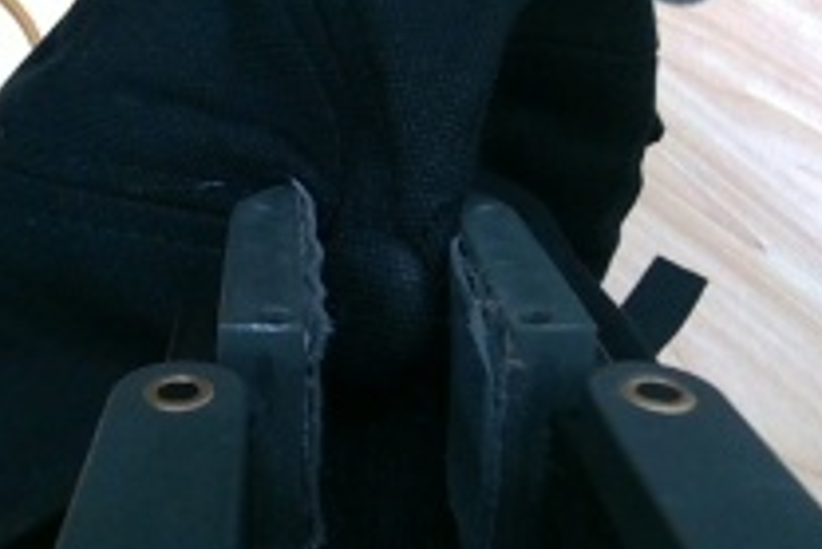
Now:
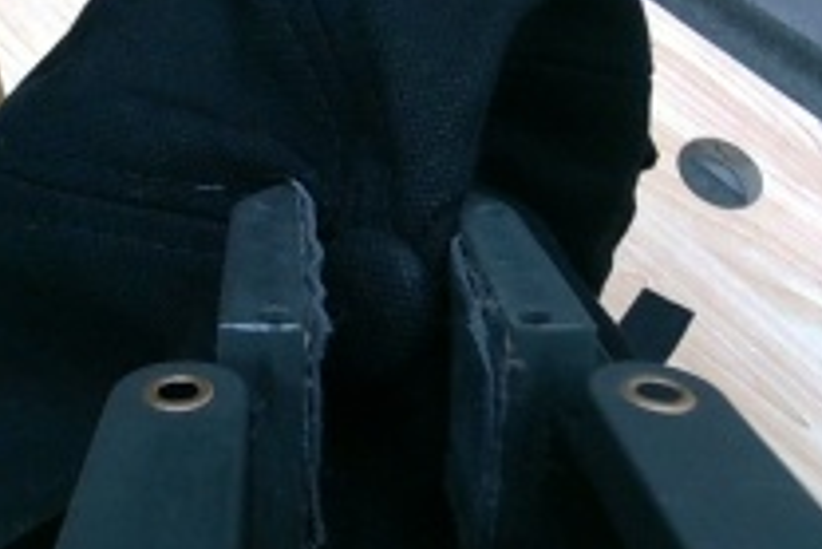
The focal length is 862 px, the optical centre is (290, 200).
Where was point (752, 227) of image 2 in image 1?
[709, 25]
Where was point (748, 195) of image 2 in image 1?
out of view
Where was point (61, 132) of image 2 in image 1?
moved
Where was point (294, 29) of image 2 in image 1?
moved
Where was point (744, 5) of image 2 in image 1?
out of view
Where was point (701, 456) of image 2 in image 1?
on the gripper
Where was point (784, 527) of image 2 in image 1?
on the gripper
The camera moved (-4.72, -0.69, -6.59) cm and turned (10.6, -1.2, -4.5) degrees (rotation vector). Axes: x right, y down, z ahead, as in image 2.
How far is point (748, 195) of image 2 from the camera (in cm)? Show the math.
In image 1: out of view, so can't triangulate
Depth ≈ 48.9 cm
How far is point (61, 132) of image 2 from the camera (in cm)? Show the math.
In image 1: it moved, so can't triangulate
Depth ≈ 12.3 cm
